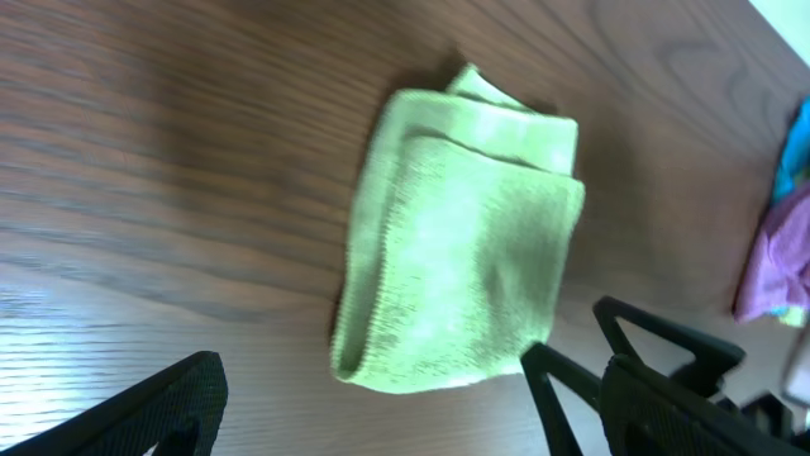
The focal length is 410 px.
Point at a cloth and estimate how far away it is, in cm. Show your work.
Location: (468, 204)
Endpoints: (420, 390), (495, 90)
Span in the image = √((495 − 420)² + (390 − 90)²) = 309 px
Physical span ≈ 19.1 cm
Distance from the camera = focal length × physical span / span in the image = 410 × 19.1 / 309 = 25.3 cm
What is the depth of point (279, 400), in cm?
21.6
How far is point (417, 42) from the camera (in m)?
0.231
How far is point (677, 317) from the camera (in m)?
0.438
